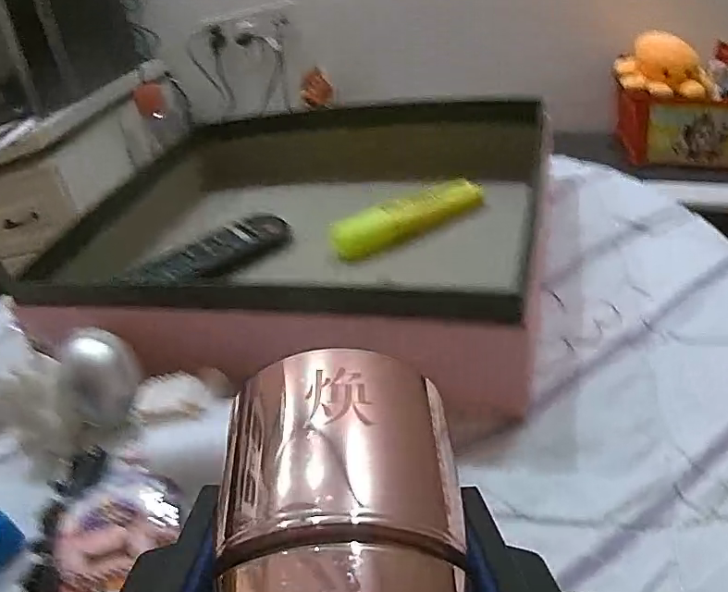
- Can you tell how far point (75, 67) is from the camera, in millimeters? A rough figure will do. Digits only.
= 1068
- Of the two, point (67, 70) and point (340, 312), which is closest to the camera?
= point (340, 312)
- In this picture, how far from the camera is point (614, 449), in millimeters? A rough figure will do. Digits only.
= 191
